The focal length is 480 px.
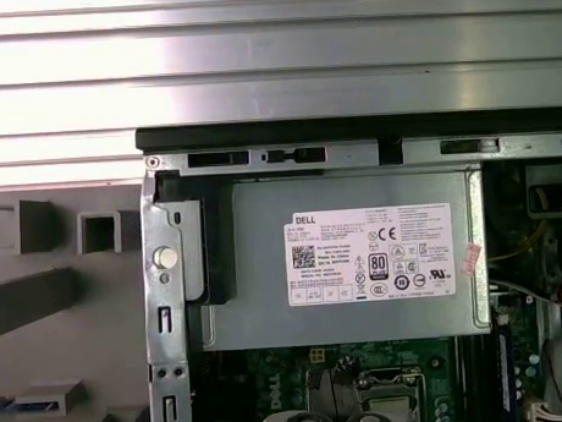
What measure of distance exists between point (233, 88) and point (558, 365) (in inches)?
13.13

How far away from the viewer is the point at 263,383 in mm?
362

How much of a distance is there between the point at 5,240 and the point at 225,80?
20.9cm

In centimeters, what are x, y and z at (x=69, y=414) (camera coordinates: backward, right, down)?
(-37.6, -16.1, 15.4)

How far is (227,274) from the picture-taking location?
219mm

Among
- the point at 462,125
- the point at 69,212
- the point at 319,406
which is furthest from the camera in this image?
the point at 69,212

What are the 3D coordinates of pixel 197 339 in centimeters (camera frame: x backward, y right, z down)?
(-22.0, -3.7, 5.7)

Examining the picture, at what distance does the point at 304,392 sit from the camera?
0.358m

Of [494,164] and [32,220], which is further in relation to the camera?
[32,220]

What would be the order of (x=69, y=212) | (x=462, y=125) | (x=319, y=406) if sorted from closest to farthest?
(x=462, y=125)
(x=319, y=406)
(x=69, y=212)

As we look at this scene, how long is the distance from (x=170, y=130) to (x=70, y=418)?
0.914 ft

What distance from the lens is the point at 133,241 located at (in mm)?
359

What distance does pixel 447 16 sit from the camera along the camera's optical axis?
0.379 meters

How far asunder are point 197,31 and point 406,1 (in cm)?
16.9

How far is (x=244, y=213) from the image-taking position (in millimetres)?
222

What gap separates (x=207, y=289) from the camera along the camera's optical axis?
0.212 metres

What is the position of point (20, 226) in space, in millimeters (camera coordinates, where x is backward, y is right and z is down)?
(-339, -179, 11)

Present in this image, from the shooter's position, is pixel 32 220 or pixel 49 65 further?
pixel 49 65

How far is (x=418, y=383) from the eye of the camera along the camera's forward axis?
35.8 cm

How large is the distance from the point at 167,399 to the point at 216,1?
11.83 inches

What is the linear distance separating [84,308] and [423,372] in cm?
26.1

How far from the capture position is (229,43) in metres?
0.381

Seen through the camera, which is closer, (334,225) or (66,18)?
(334,225)
